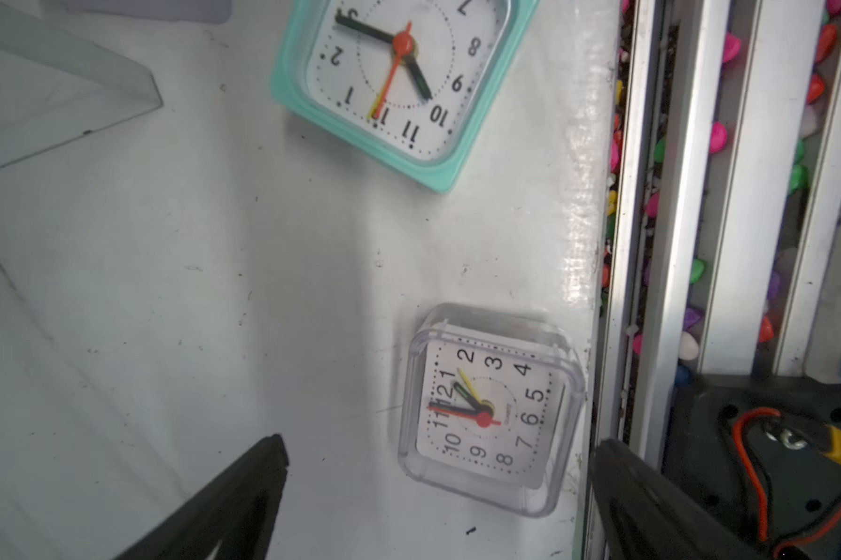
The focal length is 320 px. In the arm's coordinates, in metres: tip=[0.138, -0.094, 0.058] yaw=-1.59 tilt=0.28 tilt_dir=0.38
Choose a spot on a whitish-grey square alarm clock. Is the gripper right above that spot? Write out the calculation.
Whitish-grey square alarm clock: pixel (490, 412)
Going straight down, the gripper lands at: (452, 396)
Error right in the picture ≈ 0.015 m
Error up in the picture ≈ -0.005 m
Picture right, in the arm's axes = (cos(yaw), sin(yaw)) = (cos(-1.59), sin(-1.59)) = (-0.019, -1.000)
Picture up, in the arm's axes = (-sin(yaw), cos(yaw)) = (1.000, -0.019)
Move = error right × picture right + error up × picture up = 0.015 × (-0.019, -1.000) + (-0.005) × (1.000, -0.019) = (-0.005, -0.015) m
New position = tip + move = (0.138, -0.094) + (-0.005, -0.015) = (0.133, -0.109) m
Distance to move = √((-0.005)² + (-0.015)²) = 0.016 m
Lined up (within 0.02 m)? 0.016 < 0.02, so yes
